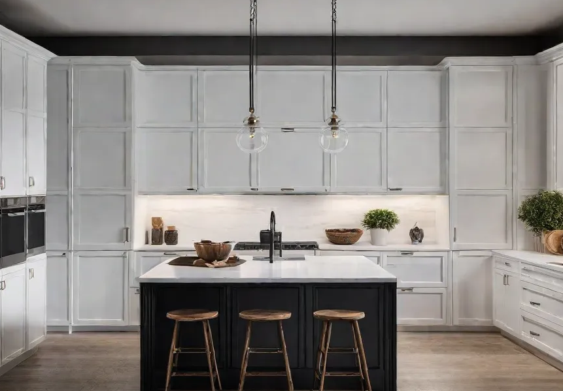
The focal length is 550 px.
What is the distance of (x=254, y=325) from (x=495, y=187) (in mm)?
3089

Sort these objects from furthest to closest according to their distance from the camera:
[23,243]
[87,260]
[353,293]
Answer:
[87,260] > [23,243] > [353,293]

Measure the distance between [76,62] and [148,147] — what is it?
109 cm

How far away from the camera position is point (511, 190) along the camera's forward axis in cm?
557

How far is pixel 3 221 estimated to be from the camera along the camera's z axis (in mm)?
4257

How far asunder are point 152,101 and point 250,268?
8.41ft

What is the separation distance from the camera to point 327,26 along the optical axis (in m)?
5.38

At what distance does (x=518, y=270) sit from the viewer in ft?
16.5

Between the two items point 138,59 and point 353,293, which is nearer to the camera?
point 353,293

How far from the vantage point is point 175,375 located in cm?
366

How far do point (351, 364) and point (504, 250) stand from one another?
2470mm

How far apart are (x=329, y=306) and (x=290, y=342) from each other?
37 centimetres

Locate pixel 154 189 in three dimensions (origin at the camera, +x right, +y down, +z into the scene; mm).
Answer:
(-1317, -61, 5732)

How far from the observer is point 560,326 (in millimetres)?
4313

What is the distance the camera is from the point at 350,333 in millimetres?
3836

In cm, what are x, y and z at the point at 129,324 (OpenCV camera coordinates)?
(-152, 130, 554)

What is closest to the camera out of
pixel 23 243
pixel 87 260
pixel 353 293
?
pixel 353 293

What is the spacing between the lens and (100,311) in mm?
5557

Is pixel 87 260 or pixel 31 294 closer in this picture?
pixel 31 294

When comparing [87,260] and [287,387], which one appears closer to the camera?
[287,387]

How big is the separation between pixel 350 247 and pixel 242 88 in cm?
199

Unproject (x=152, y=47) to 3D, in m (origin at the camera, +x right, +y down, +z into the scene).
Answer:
(-1.35, -1.55, 5.76)

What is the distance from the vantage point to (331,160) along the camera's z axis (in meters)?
5.75
